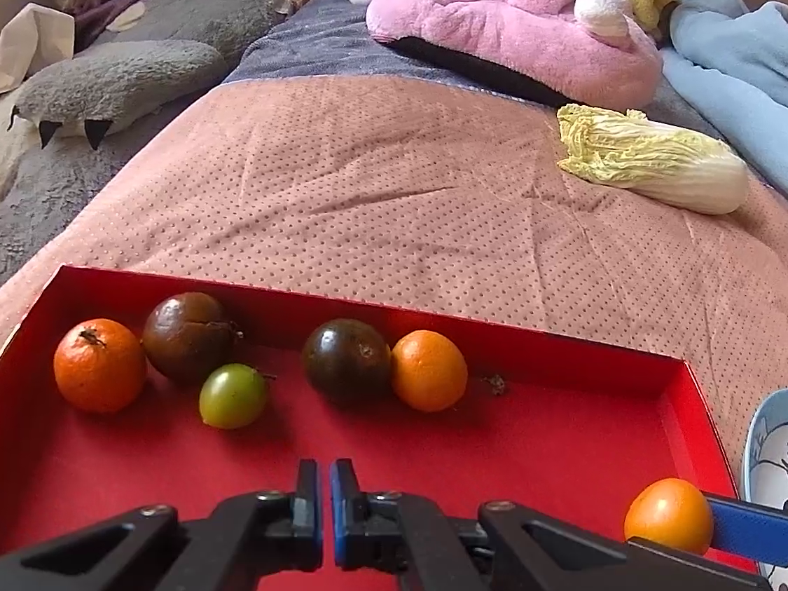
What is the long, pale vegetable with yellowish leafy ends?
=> A napa cabbage.
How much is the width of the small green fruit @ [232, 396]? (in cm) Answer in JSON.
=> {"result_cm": 2.8}
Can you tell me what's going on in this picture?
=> Robot grippers reach over a red tray holding several round fruits, with a cabbage lying on a dotted pinkish cloth and plush items in the background.
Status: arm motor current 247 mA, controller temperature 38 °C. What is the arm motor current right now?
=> 247 mA.
